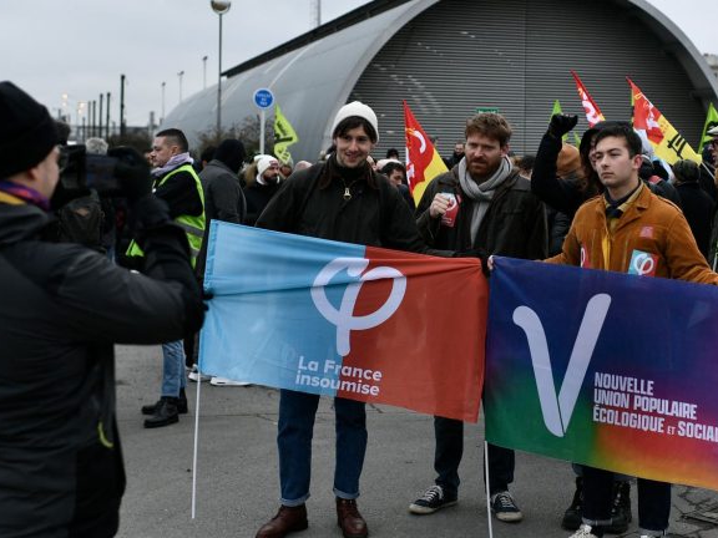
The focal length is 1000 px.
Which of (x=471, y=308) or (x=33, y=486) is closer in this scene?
(x=33, y=486)

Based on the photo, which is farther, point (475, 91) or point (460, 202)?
point (475, 91)

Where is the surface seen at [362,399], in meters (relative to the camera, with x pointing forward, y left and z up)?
(5.05, -0.02, -0.65)

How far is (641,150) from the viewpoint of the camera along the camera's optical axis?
4.67 metres

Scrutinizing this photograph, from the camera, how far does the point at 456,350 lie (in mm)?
5053

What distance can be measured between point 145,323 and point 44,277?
263 mm

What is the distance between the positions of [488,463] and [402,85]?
30.2m

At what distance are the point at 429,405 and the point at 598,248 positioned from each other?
1.15 m

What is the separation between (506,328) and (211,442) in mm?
2968

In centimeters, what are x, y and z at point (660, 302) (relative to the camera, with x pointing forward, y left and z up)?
(446, -133, -15)

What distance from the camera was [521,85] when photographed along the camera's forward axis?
36.2m

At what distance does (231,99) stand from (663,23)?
63.9 feet

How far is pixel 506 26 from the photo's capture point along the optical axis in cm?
3597

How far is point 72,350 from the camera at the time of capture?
2443 mm

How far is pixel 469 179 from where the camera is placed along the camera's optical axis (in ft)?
17.7

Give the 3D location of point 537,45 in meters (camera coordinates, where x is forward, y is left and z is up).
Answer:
(36.55, -6.49, 8.12)

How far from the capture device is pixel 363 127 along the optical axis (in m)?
5.18

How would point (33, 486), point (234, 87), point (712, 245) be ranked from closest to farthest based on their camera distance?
point (33, 486) < point (712, 245) < point (234, 87)

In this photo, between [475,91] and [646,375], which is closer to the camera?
[646,375]

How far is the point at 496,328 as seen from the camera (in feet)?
16.2

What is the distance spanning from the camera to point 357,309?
16.7ft

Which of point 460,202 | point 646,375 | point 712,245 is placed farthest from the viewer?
point 712,245

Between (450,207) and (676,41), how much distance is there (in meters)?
33.5
